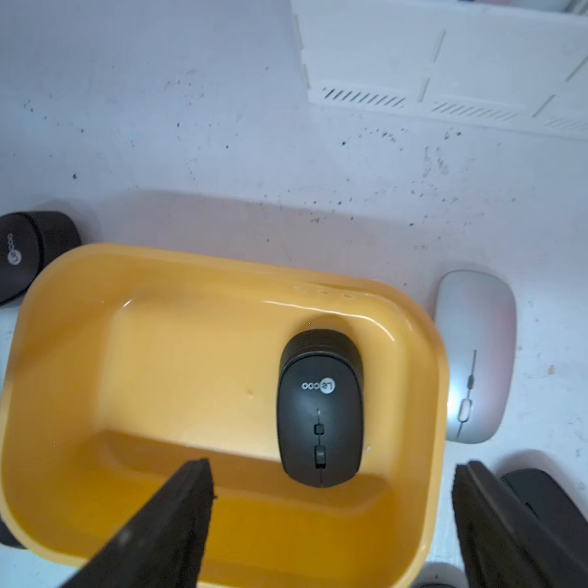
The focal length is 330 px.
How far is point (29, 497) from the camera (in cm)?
18.9
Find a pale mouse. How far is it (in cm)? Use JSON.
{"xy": [475, 356], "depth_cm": 21.8}
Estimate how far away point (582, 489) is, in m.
0.23
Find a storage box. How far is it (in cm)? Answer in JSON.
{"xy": [139, 352], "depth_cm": 24.7}
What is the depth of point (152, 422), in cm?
24.3
